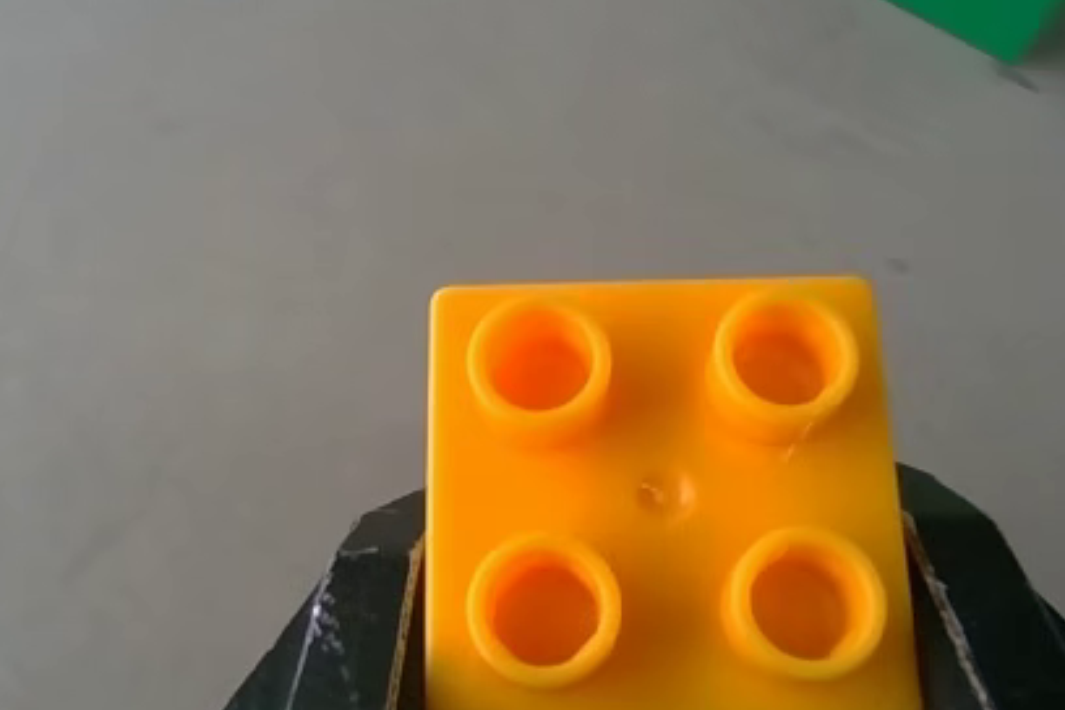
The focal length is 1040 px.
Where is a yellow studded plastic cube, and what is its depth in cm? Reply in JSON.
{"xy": [669, 525], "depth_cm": 7.4}
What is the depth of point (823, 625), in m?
0.073
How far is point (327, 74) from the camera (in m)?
0.160
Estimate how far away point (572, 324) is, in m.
0.076
